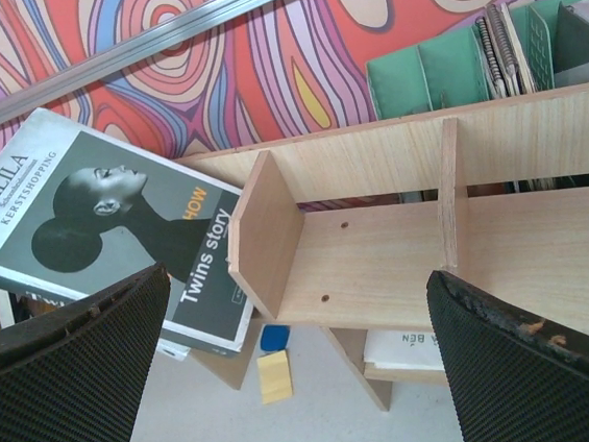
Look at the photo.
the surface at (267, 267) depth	16.1 inches
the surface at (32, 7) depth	25.0 inches
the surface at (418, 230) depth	16.5 inches
